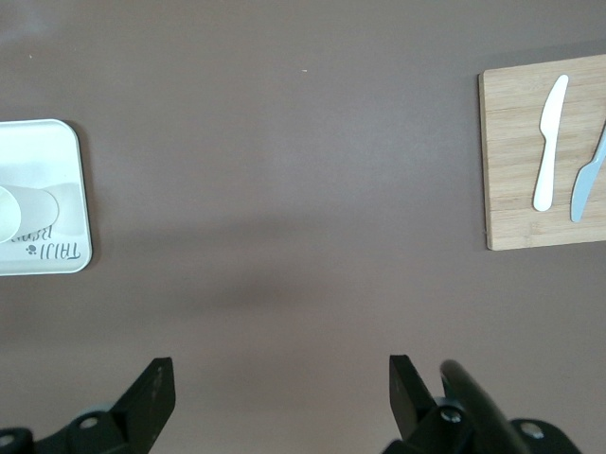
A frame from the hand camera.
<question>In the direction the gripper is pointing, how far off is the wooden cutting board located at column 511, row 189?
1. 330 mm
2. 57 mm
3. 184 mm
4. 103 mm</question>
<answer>1</answer>
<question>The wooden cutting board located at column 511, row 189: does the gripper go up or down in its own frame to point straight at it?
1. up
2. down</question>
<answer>1</answer>
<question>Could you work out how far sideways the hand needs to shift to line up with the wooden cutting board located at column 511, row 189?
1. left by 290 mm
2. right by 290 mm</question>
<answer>2</answer>
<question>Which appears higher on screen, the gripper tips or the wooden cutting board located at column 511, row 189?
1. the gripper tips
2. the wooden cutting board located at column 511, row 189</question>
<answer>2</answer>
